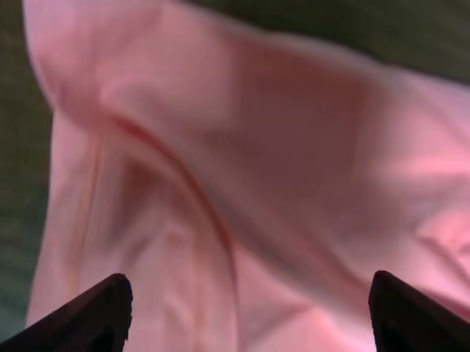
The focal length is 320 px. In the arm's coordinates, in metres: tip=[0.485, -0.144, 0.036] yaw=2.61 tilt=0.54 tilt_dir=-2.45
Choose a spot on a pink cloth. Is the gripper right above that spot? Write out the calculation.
Pink cloth: at (277, 167)
Going straight down, the gripper lands at: (222, 258)
Offset right in the image ~ 0.024 m
Offset up in the image ~ 0.040 m
Image right, in the arm's axes = (cos(yaw), sin(yaw)) = (cos(2.61), sin(2.61)) = (-0.862, 0.507)
Image up, in the arm's axes = (-sin(yaw), cos(yaw)) = (-0.507, -0.862)
Move = offset right * image right + offset up * image up = 0.024 * (-0.862, 0.507) + 0.040 * (-0.507, -0.862) = (-0.041, -0.022) m
Target = tip + move = (0.485, -0.144) + (-0.041, -0.022) = (0.444, -0.166) m
Length of the move = sqrt((-0.041)**2 + (-0.022)**2) = 0.047 m
Lined up (within 0.02 m)? 0.047 >= 0.02, so no
